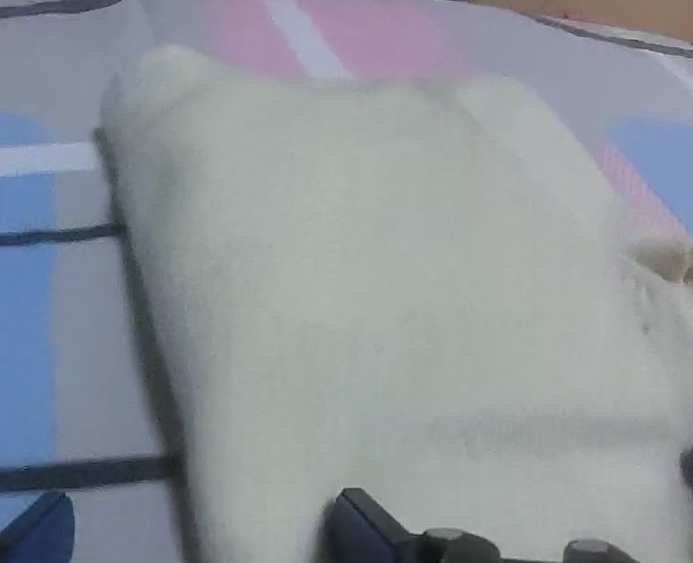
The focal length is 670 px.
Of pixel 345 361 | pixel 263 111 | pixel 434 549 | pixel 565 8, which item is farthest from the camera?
pixel 565 8

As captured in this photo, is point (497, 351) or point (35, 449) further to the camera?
point (497, 351)

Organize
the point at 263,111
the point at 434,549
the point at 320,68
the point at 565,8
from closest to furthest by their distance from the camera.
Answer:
the point at 434,549, the point at 263,111, the point at 320,68, the point at 565,8

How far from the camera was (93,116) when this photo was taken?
28.1cm

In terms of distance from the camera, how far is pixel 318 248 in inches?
8.03

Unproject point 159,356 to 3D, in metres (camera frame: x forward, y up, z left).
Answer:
(0.196, -0.022, 0.056)

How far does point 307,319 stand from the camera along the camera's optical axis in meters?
0.187

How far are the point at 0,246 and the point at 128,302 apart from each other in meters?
0.056

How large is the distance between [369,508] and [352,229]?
0.327ft

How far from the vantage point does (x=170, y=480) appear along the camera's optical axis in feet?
0.546

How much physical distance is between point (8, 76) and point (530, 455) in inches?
11.50

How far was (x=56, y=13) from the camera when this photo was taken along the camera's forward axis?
14.44 inches

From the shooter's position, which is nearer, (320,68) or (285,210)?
(285,210)

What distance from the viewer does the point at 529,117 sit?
0.296 meters

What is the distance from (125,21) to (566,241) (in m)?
0.279

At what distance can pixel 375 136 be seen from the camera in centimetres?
24.9

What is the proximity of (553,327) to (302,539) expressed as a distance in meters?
0.108

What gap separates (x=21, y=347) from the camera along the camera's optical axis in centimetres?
18.7

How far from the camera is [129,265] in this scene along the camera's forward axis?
220 millimetres

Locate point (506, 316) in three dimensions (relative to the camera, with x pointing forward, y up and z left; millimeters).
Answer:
(208, -10, -51)

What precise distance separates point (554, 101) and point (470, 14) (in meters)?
0.137

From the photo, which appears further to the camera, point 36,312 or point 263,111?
point 263,111

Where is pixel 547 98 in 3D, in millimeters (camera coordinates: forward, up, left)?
(376, 107, -121)
